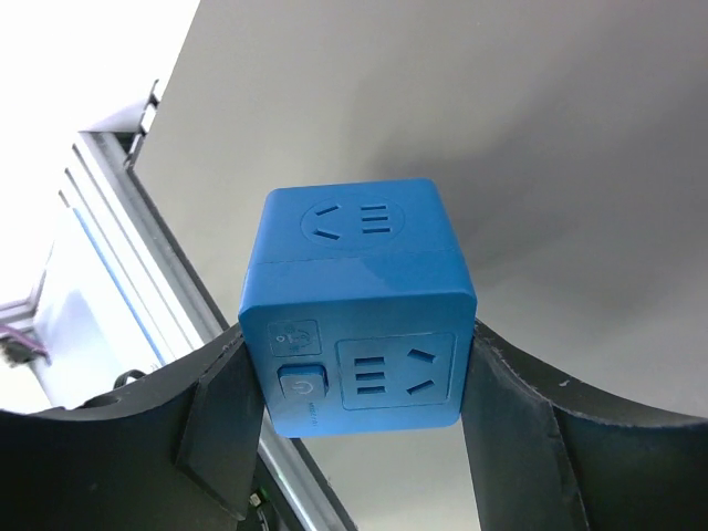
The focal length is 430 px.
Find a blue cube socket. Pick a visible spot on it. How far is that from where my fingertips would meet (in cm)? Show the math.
Where the fingertips would meet: pixel (362, 321), depth ≈ 14.9 cm
Blue cube socket: pixel (358, 303), depth ≈ 10.4 cm
Forward = object depth - fingertip depth = 10.4 - 14.9 = -4.5 cm
Right of the fingertips ≈ -0.1 cm
Down from the fingertips ≈ -1.0 cm
Distance = √(forward² + right² + down²) = √((-4.5)² + (-0.1)² + (-1.0)²) = 4.6 cm
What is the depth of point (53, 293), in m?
0.471
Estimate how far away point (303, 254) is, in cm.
11.8
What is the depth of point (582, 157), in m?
0.144
